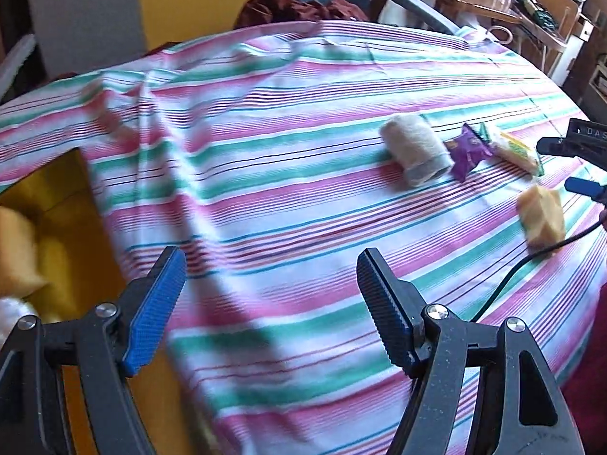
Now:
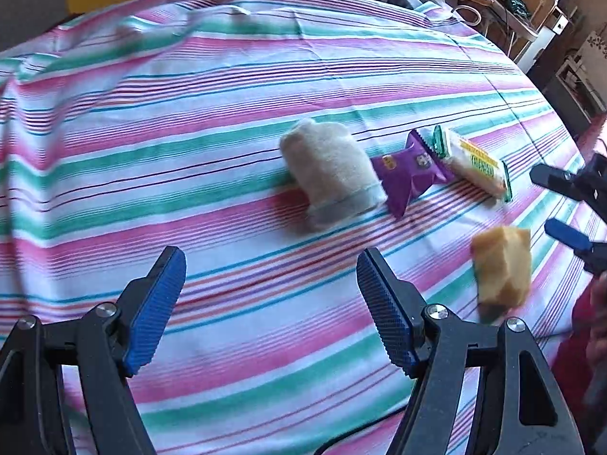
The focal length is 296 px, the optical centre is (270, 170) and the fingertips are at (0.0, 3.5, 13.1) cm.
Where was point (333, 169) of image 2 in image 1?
[419, 142]
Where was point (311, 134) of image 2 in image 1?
[402, 122]
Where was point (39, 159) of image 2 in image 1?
[185, 145]
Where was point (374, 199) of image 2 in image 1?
[447, 163]
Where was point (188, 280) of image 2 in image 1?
[327, 220]
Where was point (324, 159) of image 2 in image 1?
[412, 137]
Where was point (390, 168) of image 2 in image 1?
[453, 147]
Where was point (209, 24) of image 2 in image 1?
[309, 51]
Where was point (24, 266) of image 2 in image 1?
[192, 216]
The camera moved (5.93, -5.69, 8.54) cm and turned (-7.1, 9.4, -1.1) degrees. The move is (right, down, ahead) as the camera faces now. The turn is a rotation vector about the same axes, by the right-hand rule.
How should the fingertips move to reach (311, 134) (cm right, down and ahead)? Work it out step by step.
In image 1: (402, 122)
Lens distortion: too large to triangulate
Depth by eye ≈ 19.6 cm
Right of the camera = (x - centre x) * depth / focal length = (311 - 270) * 19.6 / 296 = 2.7 cm
Down from the camera = (y - centre y) * depth / focal length = (134 - 170) * 19.6 / 296 = -2.4 cm
From the fingertips = (right, down, depth) - fingertips = (2.7, -2.4, 19.6) - (0.0, 3.5, 13.1) = (2.7, -5.9, 6.5) cm
Would the fingertips close on that exact spot? no
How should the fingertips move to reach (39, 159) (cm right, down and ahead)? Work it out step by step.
In image 1: (185, 145)
Lens distortion: too large to triangulate
Depth by eye ≈ 19.3 cm
Right of the camera ≈ -19.4 cm
Down from the camera ≈ -0.9 cm
From the fingertips = (right, down, depth) - fingertips = (-19.4, -0.9, 19.3) - (0.0, 3.5, 13.1) = (-19.4, -4.4, 6.2) cm
Would the fingertips close on that exact spot? no
